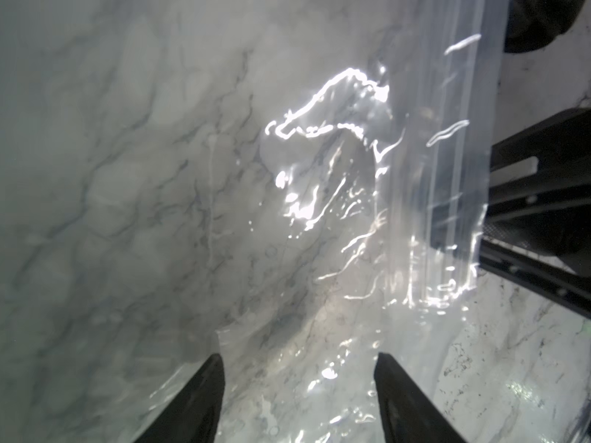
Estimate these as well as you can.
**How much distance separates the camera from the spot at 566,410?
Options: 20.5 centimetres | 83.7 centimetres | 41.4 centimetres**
20.5 centimetres

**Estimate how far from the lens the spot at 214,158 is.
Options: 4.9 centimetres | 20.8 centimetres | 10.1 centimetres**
10.1 centimetres

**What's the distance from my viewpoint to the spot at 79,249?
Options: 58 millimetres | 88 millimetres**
88 millimetres

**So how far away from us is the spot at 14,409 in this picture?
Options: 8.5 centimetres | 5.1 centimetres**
8.5 centimetres

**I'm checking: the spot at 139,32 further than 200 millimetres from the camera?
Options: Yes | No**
No

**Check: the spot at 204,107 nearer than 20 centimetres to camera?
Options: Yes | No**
Yes

